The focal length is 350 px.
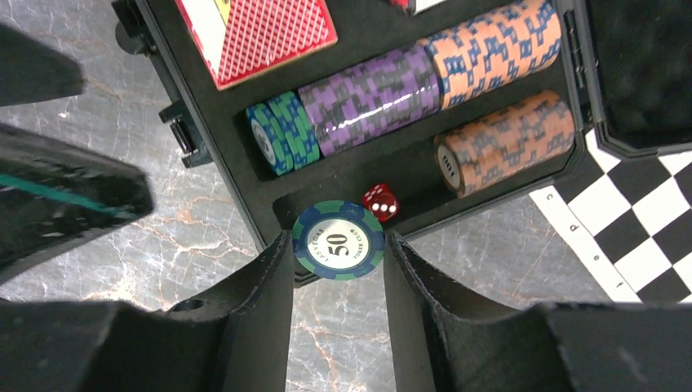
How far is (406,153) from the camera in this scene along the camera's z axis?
0.22 m

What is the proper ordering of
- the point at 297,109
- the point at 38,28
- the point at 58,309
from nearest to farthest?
the point at 58,309
the point at 297,109
the point at 38,28

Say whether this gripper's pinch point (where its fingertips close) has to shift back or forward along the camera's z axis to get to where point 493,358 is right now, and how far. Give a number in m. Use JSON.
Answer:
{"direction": "back", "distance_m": 0.105}

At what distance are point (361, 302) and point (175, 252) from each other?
0.506 feet

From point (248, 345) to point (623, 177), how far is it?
12.45 inches

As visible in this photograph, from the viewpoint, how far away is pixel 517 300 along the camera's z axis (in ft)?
0.98

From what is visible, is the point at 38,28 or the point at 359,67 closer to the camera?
the point at 359,67

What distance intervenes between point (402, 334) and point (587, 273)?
0.28 metres

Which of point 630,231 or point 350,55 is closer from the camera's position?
point 350,55

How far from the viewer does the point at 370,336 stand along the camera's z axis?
30.3 centimetres

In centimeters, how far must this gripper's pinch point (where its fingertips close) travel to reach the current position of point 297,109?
6.9

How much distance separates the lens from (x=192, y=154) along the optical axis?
19.3 cm

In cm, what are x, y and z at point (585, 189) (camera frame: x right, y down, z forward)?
(18.9, -0.6, 27.3)

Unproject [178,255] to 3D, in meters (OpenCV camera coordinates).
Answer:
(-0.130, 0.045, 0.274)

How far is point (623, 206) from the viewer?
0.28 metres

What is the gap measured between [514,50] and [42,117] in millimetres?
303

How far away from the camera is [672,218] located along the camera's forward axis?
0.28 meters

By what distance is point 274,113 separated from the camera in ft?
0.58

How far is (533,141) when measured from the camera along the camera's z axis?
0.19 metres

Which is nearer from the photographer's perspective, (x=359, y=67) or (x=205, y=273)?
(x=359, y=67)

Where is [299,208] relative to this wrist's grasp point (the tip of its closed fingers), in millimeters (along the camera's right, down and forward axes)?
(-27, -9, 77)

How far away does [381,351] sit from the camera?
12.10 inches

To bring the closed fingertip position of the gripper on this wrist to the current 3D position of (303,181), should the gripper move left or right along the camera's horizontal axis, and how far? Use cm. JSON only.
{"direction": "left", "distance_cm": 2.2}

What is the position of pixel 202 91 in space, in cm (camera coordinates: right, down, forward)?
(-7.3, -5.5, 18.1)

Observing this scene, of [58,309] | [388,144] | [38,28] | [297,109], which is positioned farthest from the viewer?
[38,28]

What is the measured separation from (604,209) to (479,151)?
0.17 m

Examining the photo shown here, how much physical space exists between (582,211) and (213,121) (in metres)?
0.28
